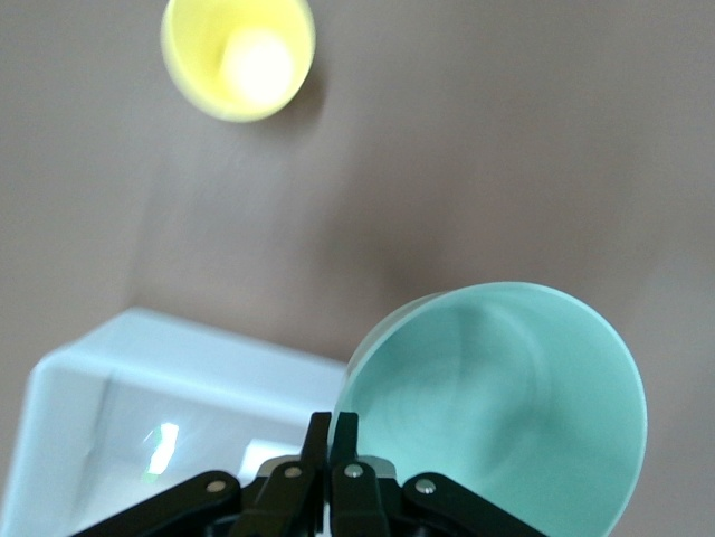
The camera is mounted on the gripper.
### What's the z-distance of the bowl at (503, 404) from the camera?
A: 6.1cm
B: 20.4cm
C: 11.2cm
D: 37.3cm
B: 20.4cm

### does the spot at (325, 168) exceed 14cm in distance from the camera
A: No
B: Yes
B: Yes

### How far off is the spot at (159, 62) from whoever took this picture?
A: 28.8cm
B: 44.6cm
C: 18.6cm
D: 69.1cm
A: 28.8cm

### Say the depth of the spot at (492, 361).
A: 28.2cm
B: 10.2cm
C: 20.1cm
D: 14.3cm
C: 20.1cm

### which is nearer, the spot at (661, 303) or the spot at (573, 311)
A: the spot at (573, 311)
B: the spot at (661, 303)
A: the spot at (573, 311)

